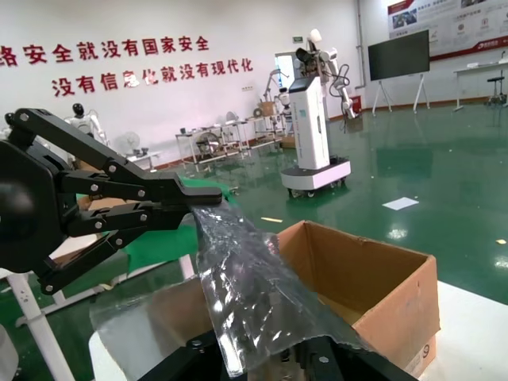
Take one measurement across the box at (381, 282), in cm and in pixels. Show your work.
Real size ≈ 24.2 cm
Edge pixels: (314, 223), (437, 332)
Size in the image = √((437 − 314)² + (332 − 223)²) = 164 px
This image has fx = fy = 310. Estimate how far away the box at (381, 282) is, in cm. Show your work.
Depth = focal length × real size ÷ size in the image = 310 × 24.2 ÷ 164 = 45.7 cm
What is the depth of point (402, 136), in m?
4.96
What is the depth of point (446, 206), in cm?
245.9
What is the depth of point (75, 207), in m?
0.20
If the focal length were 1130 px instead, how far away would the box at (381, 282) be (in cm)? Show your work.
Depth = focal length × real size ÷ size in the image = 1130 × 24.2 ÷ 164 = 166.7 cm
